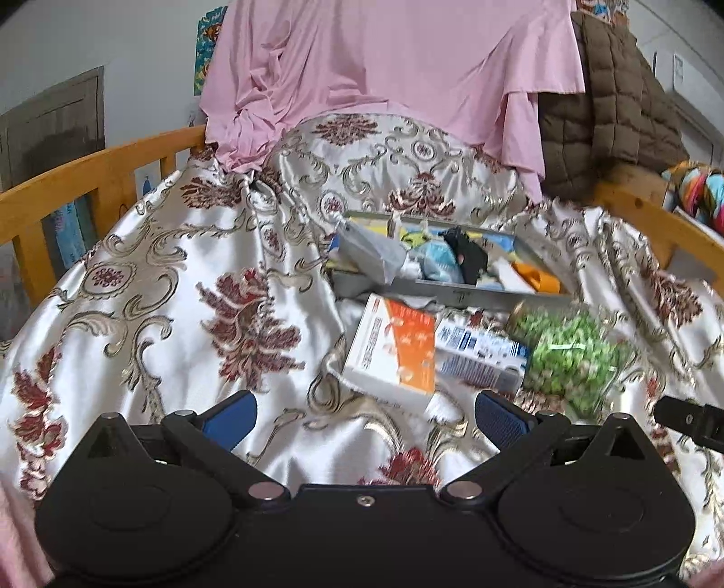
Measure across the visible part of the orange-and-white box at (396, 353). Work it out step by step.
Physical size ≈ 7.4 cm
Opposite edges: (354, 338), (434, 368)
Size in the image = sqrt((434 - 354)^2 + (368 - 338)^2) = 85 px
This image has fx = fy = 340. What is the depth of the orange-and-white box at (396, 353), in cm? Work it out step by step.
Depth = focal length * physical size / size in the image = 340 * 7.4 / 85 = 29.6 cm
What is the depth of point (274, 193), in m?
0.591
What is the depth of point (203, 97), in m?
0.868
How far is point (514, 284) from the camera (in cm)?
44.2
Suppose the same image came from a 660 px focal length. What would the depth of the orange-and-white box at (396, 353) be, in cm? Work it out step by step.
Depth = focal length * physical size / size in the image = 660 * 7.4 / 85 = 57.5 cm
